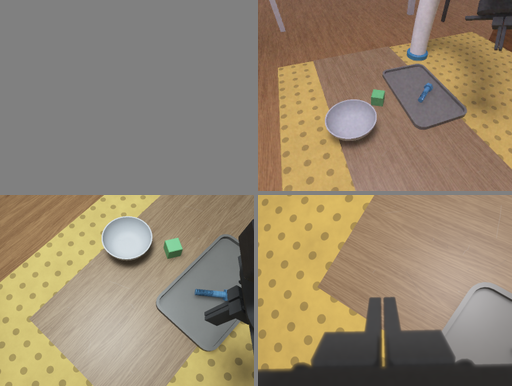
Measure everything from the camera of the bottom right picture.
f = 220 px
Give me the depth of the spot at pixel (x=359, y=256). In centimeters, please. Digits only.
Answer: 38.2
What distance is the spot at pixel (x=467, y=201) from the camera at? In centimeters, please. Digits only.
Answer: 35.6
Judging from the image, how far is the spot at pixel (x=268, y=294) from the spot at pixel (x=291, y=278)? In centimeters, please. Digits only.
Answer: 5.5
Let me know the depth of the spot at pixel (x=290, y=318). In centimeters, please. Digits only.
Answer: 39.1
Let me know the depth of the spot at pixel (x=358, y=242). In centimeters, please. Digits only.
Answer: 38.8
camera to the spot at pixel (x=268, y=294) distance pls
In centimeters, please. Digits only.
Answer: 41.2
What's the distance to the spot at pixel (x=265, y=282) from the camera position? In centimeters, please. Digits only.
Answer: 41.8
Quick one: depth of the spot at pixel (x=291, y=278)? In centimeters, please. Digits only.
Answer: 40.6
